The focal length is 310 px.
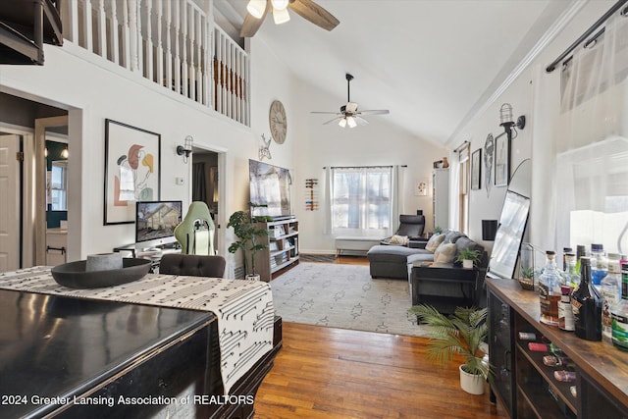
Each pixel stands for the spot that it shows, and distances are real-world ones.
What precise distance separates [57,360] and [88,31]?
2.98 meters

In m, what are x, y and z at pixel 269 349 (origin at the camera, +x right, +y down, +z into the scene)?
(-0.15, 0.48, 1.05)

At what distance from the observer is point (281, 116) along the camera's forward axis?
6.73 meters

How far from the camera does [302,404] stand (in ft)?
6.39

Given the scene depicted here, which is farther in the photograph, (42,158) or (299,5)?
(42,158)

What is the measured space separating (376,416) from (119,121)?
124 inches

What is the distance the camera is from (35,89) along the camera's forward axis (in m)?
2.15

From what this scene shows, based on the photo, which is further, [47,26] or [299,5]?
[299,5]

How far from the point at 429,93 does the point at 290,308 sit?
10.8 ft

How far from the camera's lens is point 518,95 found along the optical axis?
106 inches

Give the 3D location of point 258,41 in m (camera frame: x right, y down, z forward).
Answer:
(-1.03, -3.11, 5.68)

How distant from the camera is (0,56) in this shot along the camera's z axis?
0.93 metres

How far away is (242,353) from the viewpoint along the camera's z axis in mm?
892

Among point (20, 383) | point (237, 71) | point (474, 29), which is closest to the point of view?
point (20, 383)

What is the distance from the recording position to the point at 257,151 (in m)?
5.64

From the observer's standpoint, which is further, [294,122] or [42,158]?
[294,122]

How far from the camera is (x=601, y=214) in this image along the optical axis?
1.41m

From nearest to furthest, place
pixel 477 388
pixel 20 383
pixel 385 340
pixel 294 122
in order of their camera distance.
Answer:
1. pixel 20 383
2. pixel 477 388
3. pixel 385 340
4. pixel 294 122

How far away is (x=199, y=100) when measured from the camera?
394cm

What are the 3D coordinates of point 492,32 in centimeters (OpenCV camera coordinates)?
(136, -135, 234)

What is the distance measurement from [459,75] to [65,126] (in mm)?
4268

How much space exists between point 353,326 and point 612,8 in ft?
9.57

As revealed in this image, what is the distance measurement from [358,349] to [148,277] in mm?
2049
